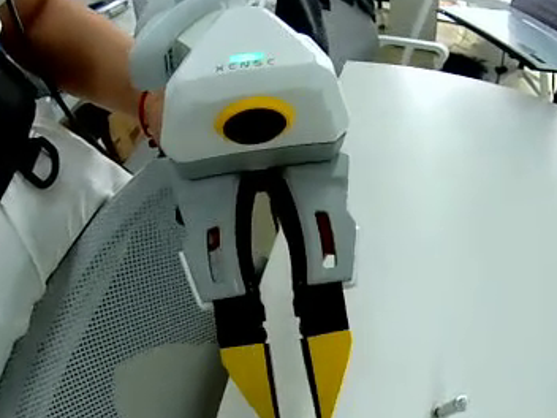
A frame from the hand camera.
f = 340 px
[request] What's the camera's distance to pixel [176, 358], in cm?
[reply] 27.9
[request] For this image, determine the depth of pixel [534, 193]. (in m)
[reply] 0.361
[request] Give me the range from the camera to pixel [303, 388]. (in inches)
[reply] 10.1
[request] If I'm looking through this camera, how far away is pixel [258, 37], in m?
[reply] 0.108
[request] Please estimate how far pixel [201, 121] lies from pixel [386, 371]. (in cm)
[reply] 25.1
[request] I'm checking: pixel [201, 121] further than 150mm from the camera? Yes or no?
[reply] No
